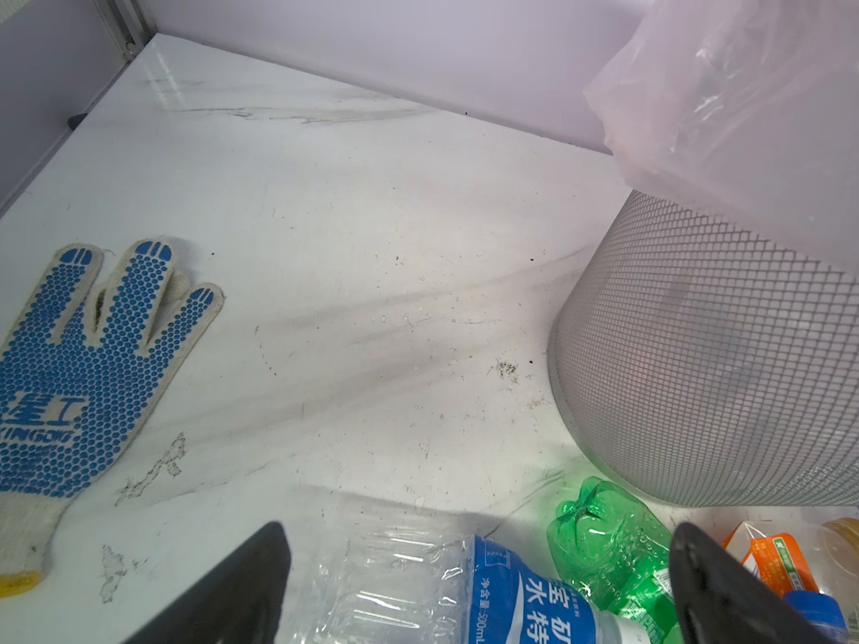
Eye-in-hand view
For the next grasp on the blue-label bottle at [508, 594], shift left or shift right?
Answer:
right
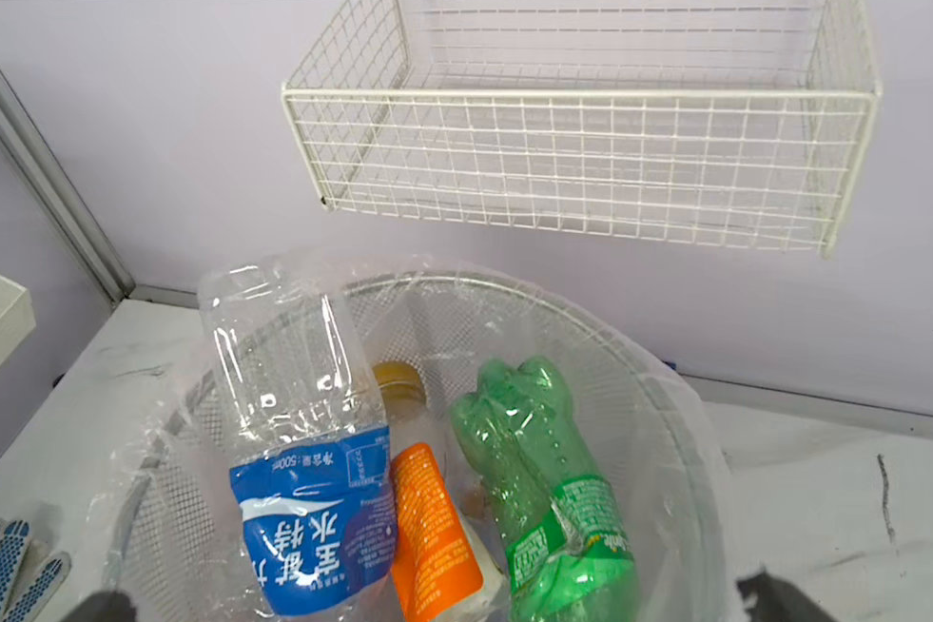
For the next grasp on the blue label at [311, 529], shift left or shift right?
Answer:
left
